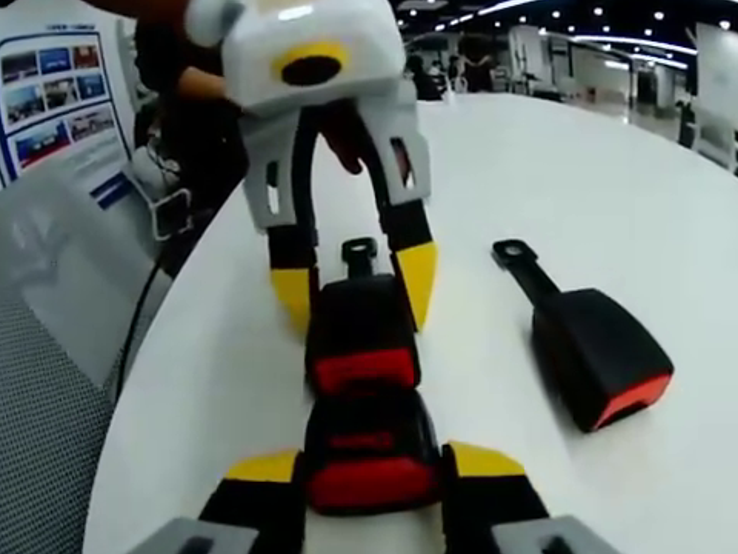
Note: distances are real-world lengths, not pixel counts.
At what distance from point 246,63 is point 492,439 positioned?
0.567 feet

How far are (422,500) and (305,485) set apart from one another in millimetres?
41

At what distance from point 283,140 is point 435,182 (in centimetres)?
25.5

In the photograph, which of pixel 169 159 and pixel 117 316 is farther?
pixel 169 159

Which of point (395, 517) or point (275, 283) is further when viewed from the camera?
point (275, 283)

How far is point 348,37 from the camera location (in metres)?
0.090

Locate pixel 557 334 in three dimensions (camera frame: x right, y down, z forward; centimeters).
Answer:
(8.7, 2.5, 12.9)

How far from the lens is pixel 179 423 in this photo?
14.5 cm

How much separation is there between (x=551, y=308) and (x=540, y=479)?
0.265 ft

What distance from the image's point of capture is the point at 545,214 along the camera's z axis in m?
0.269

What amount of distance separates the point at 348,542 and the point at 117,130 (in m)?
2.334

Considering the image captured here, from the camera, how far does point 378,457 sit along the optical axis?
0.311ft

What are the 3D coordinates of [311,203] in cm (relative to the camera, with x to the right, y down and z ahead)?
(-3.0, -3.9, 16.8)

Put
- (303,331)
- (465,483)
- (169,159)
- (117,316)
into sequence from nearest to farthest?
(465,483)
(303,331)
(117,316)
(169,159)

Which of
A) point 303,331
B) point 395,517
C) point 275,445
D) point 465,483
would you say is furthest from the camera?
point 303,331

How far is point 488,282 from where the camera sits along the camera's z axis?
7.95 inches

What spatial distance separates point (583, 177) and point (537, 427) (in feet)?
1.193

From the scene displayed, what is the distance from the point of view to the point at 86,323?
0.634 feet

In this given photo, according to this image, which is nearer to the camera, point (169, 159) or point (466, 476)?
point (466, 476)

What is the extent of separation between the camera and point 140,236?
159.4cm

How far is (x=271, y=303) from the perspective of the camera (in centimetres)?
22.2

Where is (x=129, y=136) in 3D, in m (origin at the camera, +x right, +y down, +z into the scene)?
(-1.542, -0.963, 1.544)

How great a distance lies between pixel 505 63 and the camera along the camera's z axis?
14.029 ft
